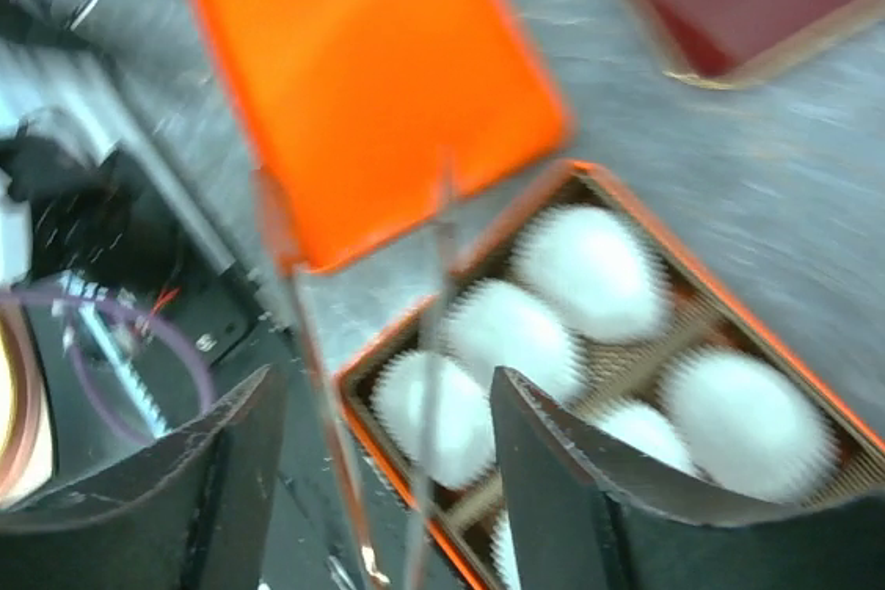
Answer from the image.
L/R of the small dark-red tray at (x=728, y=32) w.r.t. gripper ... right
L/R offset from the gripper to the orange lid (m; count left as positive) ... 0.010
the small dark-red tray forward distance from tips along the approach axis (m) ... 0.278
